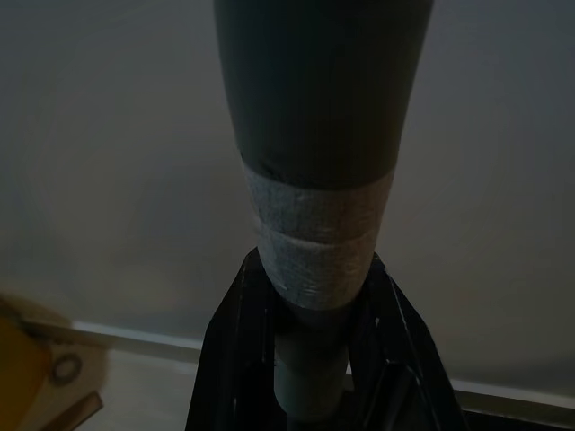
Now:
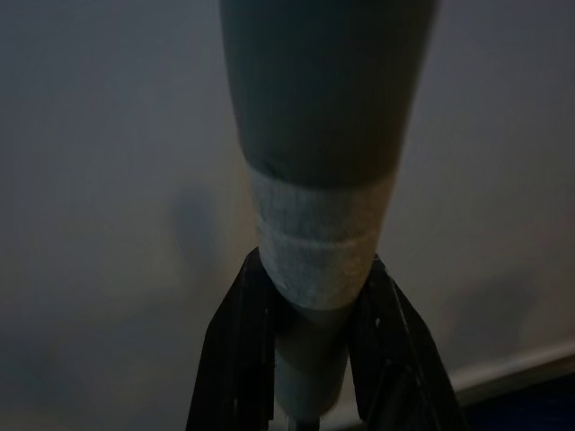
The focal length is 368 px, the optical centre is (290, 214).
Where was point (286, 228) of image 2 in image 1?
on the gripper
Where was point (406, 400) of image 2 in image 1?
on the gripper
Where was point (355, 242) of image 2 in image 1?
on the gripper
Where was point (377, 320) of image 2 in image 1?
on the gripper
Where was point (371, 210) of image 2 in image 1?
on the gripper
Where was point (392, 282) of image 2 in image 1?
on the gripper
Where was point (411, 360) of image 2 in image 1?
on the gripper
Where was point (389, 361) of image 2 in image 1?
on the gripper
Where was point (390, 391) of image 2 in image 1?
on the gripper
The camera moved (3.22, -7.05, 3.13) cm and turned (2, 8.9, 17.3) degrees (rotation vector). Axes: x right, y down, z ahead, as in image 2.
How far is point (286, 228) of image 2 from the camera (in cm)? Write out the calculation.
Match in image 1: it moves with the camera, so can't triangulate
Depth by eye ≈ 6.3 cm
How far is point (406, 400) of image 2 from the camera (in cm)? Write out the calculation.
Match in image 1: it moves with the camera, so can't triangulate
Depth by eye ≈ 6.5 cm
